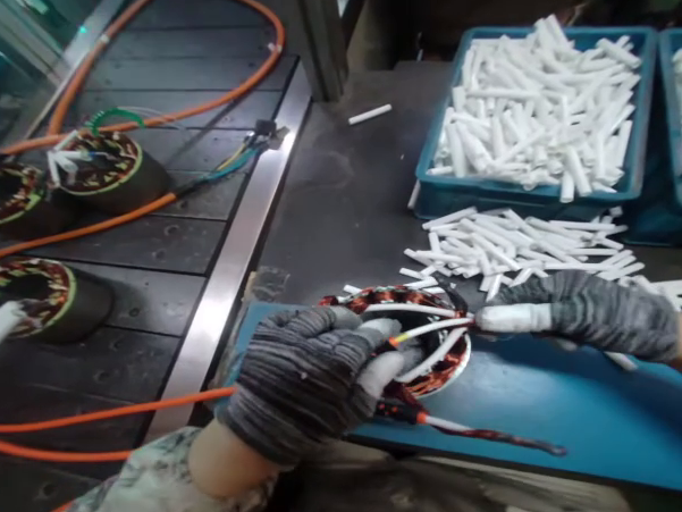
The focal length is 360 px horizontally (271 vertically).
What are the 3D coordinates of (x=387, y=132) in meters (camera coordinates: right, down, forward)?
(0.064, -0.220, 0.530)

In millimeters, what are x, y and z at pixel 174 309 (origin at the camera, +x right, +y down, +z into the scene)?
(-204, 88, 428)

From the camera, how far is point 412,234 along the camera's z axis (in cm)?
42.9

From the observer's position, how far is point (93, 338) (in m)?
0.426

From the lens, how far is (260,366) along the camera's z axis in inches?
7.95

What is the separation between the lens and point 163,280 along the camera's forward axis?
45.6 centimetres

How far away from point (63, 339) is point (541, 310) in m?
0.524

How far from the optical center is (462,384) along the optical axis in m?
0.333

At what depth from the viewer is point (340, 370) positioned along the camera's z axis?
189mm

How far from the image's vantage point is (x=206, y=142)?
56.8 centimetres

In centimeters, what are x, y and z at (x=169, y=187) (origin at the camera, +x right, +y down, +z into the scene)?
(-23.9, -12.2, 52.2)

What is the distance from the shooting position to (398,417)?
0.662 ft

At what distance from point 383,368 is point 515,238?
243 mm

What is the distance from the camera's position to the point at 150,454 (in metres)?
0.205

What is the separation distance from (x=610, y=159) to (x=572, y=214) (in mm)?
68

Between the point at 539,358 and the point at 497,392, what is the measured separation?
0.061 metres

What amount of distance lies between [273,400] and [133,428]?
0.304 m
